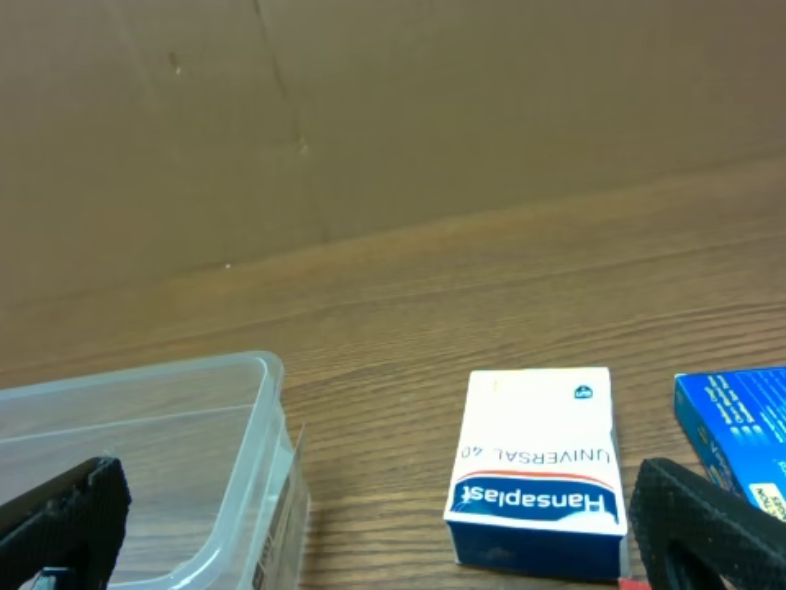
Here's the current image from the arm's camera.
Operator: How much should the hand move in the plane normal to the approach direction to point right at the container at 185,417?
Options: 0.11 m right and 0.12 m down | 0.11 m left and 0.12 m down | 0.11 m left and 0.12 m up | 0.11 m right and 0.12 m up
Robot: 0.11 m left and 0.12 m down
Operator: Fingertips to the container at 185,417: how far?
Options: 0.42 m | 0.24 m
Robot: 0.24 m
